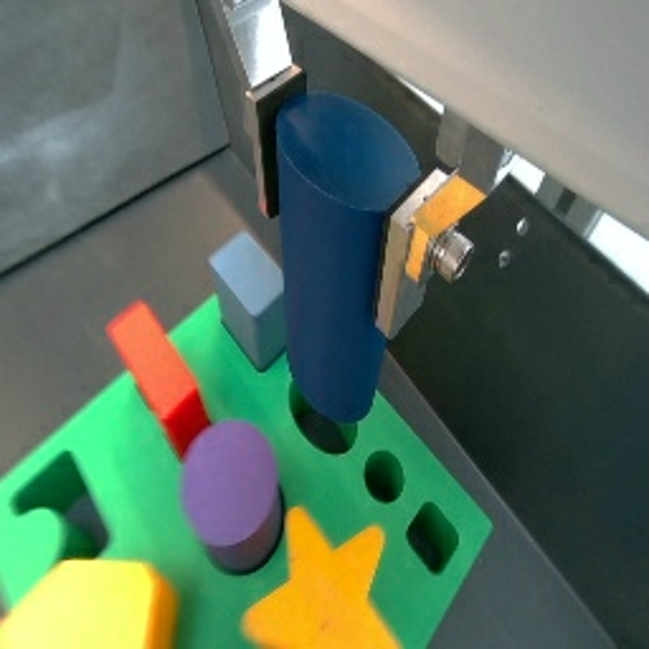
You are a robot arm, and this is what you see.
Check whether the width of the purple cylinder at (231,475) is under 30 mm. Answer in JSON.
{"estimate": false}
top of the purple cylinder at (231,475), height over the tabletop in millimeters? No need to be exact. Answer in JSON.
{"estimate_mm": 100}
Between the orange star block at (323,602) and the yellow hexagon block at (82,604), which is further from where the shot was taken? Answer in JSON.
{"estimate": "yellow hexagon block"}
